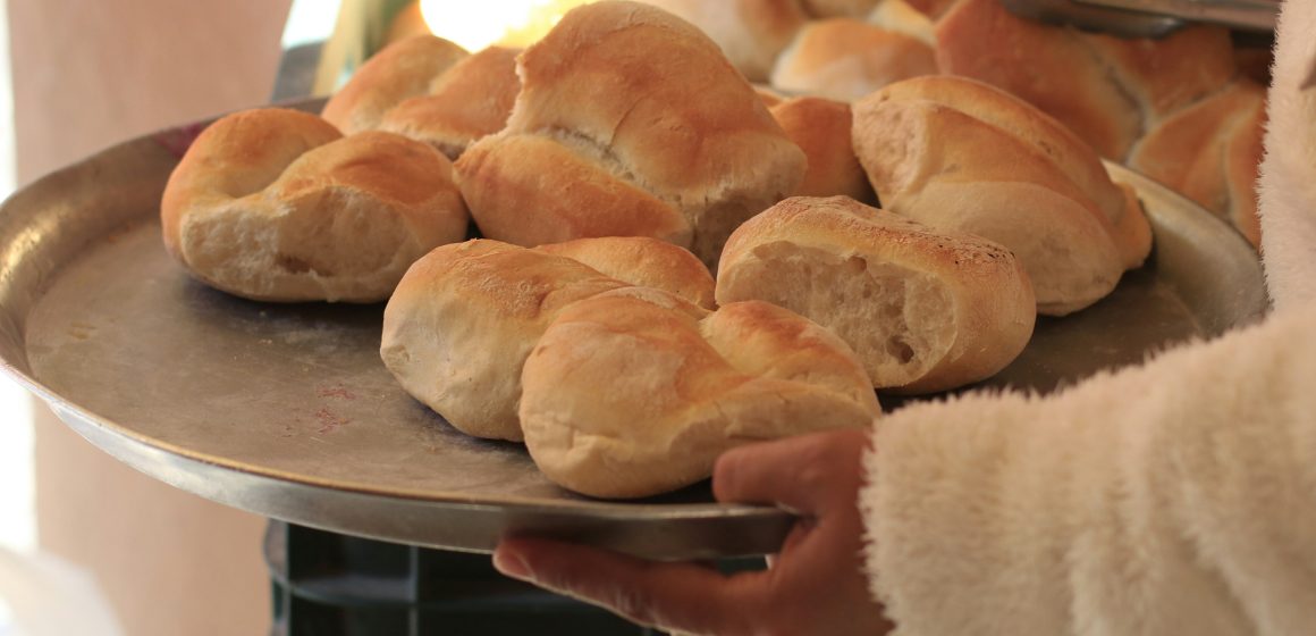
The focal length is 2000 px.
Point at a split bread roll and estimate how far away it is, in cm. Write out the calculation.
Position in the image: (677, 390)
Edge pixels: (520, 411), (862, 369)
Apparent size = √((862 - 520)² + (411 - 369)²) = 345 px
Real size ≈ 11.0 cm
Depth = focal length · real size / apparent size = 2000 · 11.0 / 345 = 63.8 cm
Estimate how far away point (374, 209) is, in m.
0.792
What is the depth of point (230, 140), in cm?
83.7
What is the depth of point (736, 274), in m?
0.727
